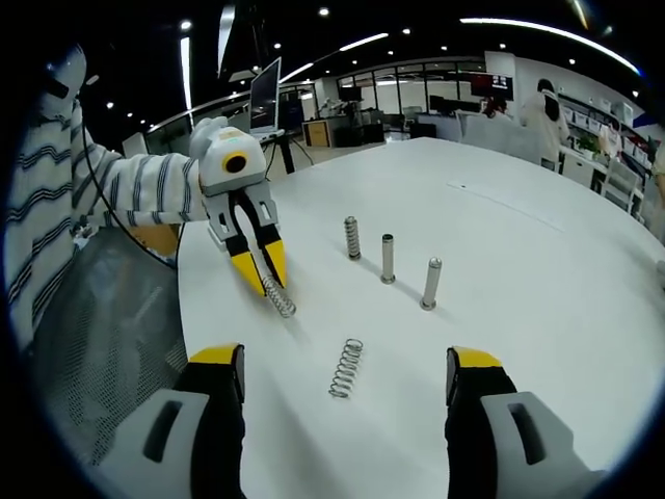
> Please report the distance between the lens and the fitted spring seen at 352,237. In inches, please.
10.5 inches
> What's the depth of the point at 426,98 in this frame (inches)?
157.0 inches
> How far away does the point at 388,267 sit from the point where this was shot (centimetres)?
23.5 centimetres
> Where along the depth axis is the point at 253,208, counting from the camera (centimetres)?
23.5 centimetres
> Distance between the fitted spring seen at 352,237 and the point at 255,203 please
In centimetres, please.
12.3 centimetres
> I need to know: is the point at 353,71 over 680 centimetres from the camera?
No
